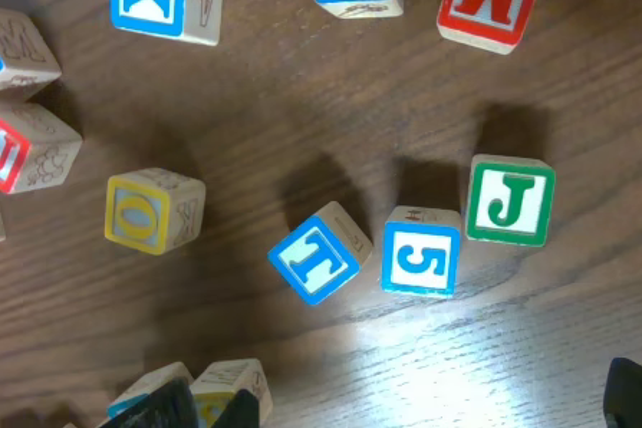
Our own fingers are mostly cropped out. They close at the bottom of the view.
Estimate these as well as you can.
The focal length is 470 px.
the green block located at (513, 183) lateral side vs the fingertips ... right
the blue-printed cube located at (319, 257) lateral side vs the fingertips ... left
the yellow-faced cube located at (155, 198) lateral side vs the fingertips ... left
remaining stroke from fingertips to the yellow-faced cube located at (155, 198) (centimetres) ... 12
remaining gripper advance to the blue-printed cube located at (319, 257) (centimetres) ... 10
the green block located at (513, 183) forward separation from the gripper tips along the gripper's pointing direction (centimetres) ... 9
